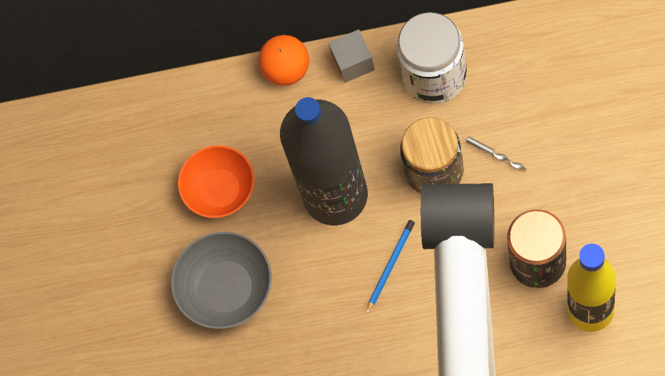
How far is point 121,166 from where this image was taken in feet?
9.49

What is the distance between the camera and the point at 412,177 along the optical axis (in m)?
2.78

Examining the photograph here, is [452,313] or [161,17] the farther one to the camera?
[161,17]

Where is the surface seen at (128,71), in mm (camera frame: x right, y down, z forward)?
(-341, -195, 3544)

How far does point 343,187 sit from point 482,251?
578 mm

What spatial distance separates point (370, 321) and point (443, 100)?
1.049 ft

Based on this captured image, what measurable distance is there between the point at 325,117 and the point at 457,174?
28.1 centimetres

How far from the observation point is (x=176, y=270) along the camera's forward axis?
2799mm

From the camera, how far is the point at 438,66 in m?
2.76

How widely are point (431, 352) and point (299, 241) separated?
23.5cm

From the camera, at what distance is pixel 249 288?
280.9cm

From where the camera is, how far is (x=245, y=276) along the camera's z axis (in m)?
2.82

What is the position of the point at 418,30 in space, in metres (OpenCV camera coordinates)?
(0.113, -0.207, 2.780)

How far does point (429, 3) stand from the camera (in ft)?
11.46

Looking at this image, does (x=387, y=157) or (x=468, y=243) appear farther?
(x=387, y=157)

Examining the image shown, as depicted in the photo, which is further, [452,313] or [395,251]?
[395,251]

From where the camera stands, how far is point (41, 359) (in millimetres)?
2812
